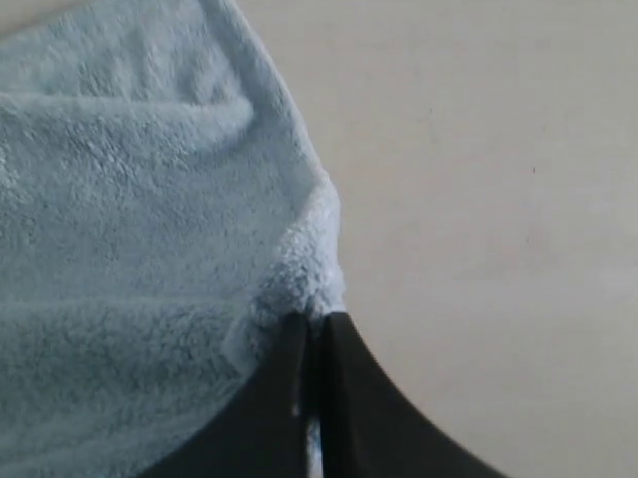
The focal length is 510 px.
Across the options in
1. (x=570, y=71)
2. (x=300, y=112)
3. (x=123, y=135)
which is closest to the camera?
(x=123, y=135)

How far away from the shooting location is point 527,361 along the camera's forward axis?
308 mm

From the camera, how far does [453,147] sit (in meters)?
0.335

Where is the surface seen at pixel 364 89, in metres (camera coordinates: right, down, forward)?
(0.031, -0.100, 0.336)

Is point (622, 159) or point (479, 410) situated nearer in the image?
point (479, 410)

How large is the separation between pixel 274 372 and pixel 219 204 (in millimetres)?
217

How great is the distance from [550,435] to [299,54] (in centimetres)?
27.9

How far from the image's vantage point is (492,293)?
315 millimetres

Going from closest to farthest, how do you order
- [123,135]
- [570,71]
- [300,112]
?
[123,135] → [300,112] → [570,71]

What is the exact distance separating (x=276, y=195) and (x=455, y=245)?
11.6cm

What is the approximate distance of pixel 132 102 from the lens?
0.293m

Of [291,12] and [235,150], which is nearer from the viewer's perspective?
[235,150]

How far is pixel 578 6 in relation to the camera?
38.2cm

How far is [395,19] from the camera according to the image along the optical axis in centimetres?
35.4

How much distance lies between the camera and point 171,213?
29.0 centimetres

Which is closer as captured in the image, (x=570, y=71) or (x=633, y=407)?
(x=633, y=407)

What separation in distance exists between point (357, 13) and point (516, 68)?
11.9cm

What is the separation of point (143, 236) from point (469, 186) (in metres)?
0.204

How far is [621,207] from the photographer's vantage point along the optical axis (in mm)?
344

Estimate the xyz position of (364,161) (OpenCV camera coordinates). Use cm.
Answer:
(2.9, -4.9, 32.3)

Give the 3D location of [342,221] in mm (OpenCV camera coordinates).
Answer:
(14, -11, 310)

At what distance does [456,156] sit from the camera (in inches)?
13.15

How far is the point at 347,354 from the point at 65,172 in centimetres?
24.3
